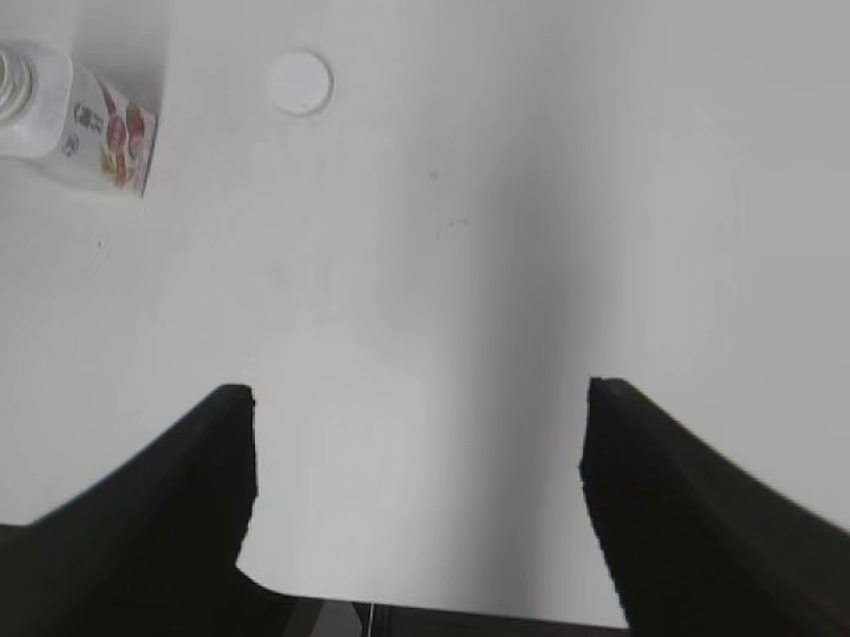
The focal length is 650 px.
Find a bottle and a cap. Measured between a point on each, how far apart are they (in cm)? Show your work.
Bottle: pixel (73, 120), depth ≈ 31.5 cm
Cap: pixel (299, 82), depth ≈ 40.0 cm
Offset across the image ≈ 10.2 cm
Depth offset = 40.0 − 31.5 = 8.5 cm
Total distance = √(offset across the image² + depth offset²) = √(10.2² + 8.5²) = 13.3 cm
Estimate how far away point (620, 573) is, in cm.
10.5
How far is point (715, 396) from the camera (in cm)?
38.8
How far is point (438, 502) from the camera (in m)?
0.388
